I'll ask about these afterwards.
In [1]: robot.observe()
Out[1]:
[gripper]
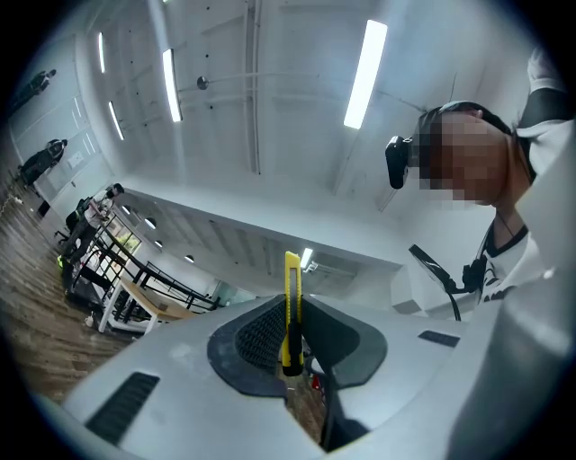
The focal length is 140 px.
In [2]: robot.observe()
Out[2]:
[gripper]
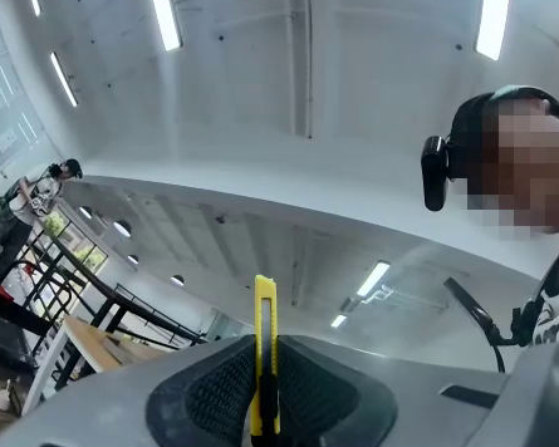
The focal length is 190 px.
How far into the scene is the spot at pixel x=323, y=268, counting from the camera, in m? The distance from the camera to the spot at pixel x=323, y=268 comes out to 4.36 metres.
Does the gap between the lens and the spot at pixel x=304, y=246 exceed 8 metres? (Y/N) N
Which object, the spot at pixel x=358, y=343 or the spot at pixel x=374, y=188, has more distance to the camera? Measured from the camera, the farther of the spot at pixel x=358, y=343 and the spot at pixel x=374, y=188 is the spot at pixel x=358, y=343.
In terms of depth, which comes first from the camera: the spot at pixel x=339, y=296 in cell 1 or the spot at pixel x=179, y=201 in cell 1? Checking the spot at pixel x=339, y=296 in cell 1 against the spot at pixel x=179, y=201 in cell 1, the one with less depth is the spot at pixel x=179, y=201 in cell 1.
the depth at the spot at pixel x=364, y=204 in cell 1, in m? The estimated depth of the spot at pixel x=364, y=204 in cell 1 from the camera is 2.30 metres.
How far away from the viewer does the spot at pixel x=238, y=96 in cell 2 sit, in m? Seen from the camera, the spot at pixel x=238, y=96 in cell 2 lies at a depth of 2.40 metres.
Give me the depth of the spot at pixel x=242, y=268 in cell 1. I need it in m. From the lens, the spot at pixel x=242, y=268 in cell 1 is about 7.36 metres away.
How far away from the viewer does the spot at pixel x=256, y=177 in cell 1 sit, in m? The camera sees the spot at pixel x=256, y=177 in cell 1 at a depth of 2.57 metres.
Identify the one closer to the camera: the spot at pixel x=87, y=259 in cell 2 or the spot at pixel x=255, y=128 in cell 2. Looking at the spot at pixel x=87, y=259 in cell 2 and the spot at pixel x=255, y=128 in cell 2, the camera sits closer to the spot at pixel x=255, y=128 in cell 2.
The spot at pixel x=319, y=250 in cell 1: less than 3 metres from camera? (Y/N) Y
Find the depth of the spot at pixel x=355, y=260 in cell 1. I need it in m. The camera is separated from the spot at pixel x=355, y=260 in cell 1 by 1.80 metres.
